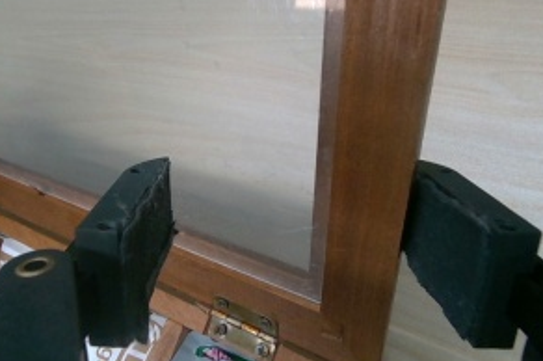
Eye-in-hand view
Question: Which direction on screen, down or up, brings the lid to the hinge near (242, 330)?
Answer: down

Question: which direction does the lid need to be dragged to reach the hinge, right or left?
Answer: right

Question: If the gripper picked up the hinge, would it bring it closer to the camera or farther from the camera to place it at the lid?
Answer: farther

